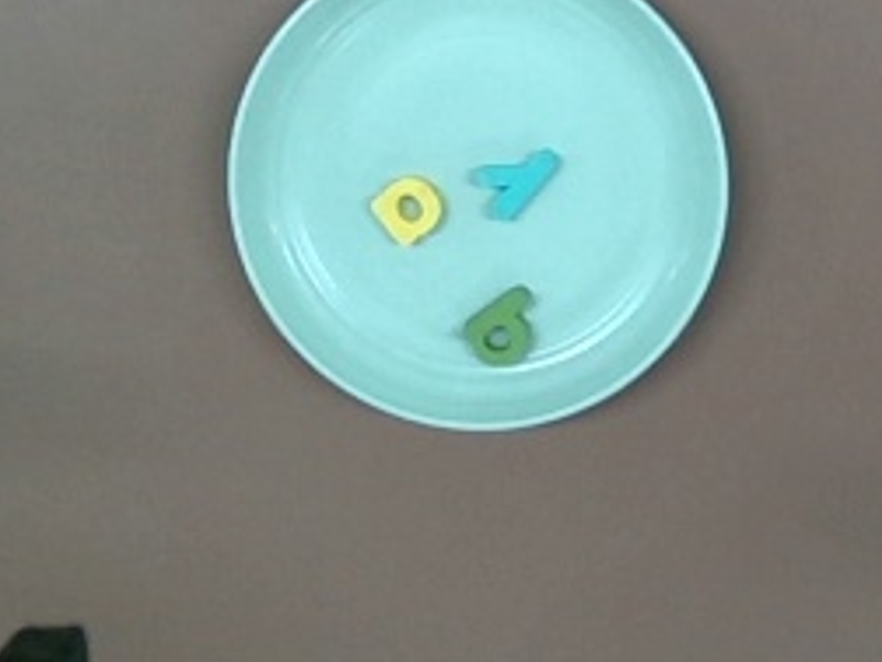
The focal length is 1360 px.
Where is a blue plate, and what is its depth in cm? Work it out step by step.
Pixel: (453, 61)
Edge pixels: (229, 183), (726, 183)
Apparent span = 726 − 229 = 497 px
Real span ≈ 19.8 cm
Depth = focal length × real span ÷ apparent span = 1360 × 19.8 ÷ 497 = 54.2 cm
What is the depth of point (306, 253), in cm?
56.1
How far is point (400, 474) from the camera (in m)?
0.58
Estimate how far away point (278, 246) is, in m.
0.56
